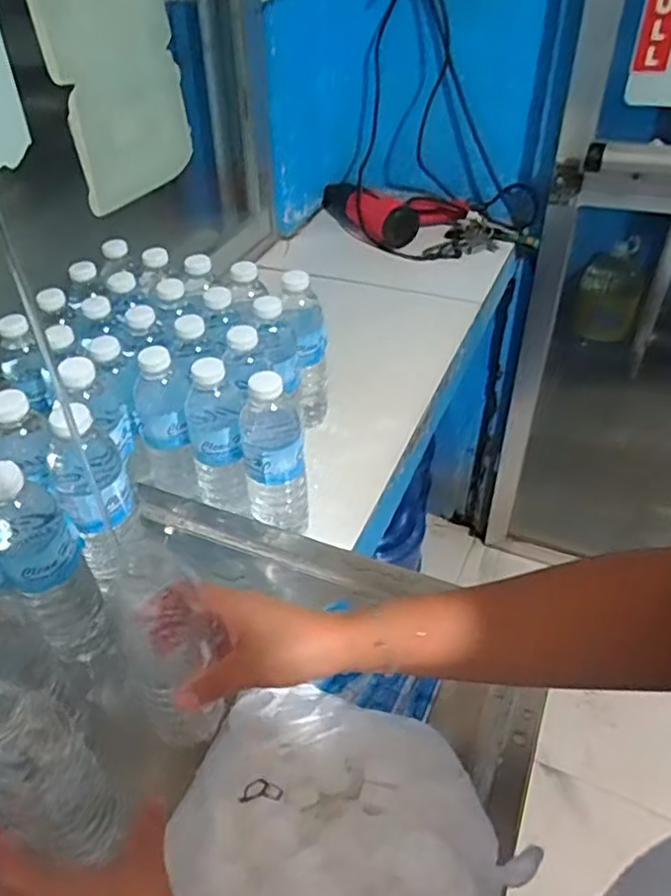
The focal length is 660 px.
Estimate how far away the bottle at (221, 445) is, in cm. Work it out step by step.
Edges: (208, 356), (222, 510)
Real size ~ 15.8 cm
Size in the image = sqrt((222 - 208)**2 + (510 - 356)**2) = 155 px
Depth = focal length * real size / size in the image = 660 * 15.8 / 155 = 67.3 cm
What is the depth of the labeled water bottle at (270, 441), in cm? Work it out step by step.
Edges: (266, 370), (281, 530)
Real size ~ 16.0 cm
Size in the image = sqrt((281 - 266)**2 + (530 - 370)**2) = 161 px
Depth = focal length * real size / size in the image = 660 * 16.0 / 161 = 65.6 cm
